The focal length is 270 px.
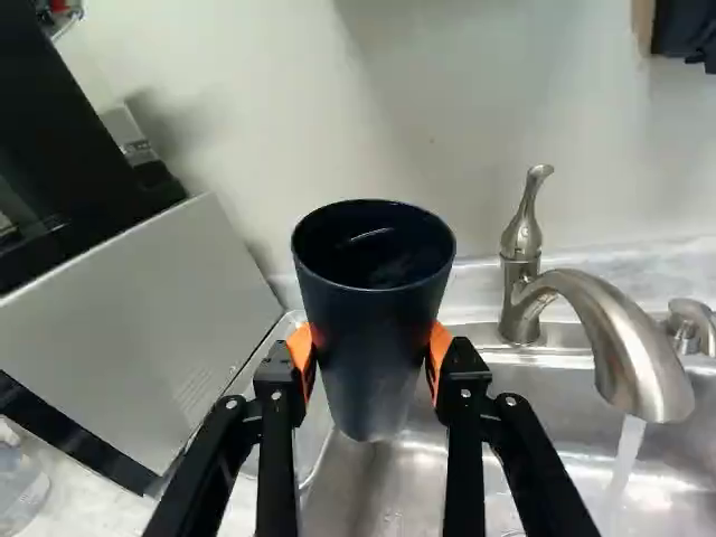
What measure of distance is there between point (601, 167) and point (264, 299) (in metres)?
0.61

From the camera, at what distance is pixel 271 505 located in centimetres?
8.3

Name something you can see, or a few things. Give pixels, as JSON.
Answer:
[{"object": "dark cup", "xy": [371, 318]}]

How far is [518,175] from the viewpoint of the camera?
389mm

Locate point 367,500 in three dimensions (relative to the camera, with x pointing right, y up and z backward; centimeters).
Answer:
(0.0, -37.3, -44.9)

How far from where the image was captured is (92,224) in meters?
0.34

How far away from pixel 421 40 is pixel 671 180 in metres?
0.38

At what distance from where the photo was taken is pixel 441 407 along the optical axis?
0.13 meters

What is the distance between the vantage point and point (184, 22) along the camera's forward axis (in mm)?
387

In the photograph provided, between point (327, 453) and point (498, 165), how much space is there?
0.47 m

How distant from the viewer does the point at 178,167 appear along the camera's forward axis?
542 mm

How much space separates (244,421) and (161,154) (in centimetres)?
63.5

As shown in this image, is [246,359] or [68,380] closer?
[68,380]

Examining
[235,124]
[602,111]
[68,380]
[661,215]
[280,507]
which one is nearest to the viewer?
[280,507]

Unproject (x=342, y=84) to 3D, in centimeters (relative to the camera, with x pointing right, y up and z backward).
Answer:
(-3.5, 28.2, -38.3)

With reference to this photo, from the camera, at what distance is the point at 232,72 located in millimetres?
411

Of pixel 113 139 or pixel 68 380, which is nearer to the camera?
pixel 68 380

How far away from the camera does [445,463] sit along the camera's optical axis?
483mm
